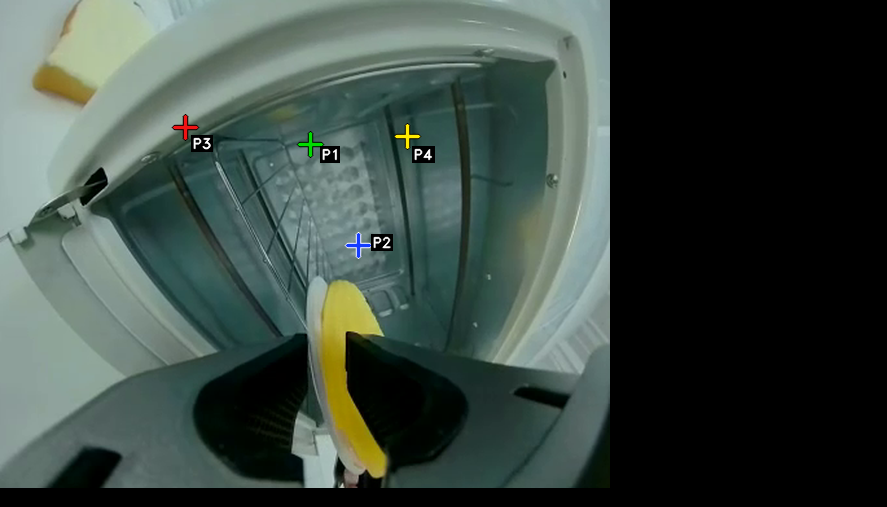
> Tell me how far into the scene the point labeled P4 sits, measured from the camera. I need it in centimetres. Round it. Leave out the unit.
21
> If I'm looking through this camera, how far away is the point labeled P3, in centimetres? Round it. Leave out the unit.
5
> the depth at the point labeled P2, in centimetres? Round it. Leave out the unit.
35
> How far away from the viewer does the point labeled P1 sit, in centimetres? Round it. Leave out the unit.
27
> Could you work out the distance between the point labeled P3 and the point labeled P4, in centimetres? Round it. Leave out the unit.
26
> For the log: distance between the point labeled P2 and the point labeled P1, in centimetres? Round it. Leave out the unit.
19
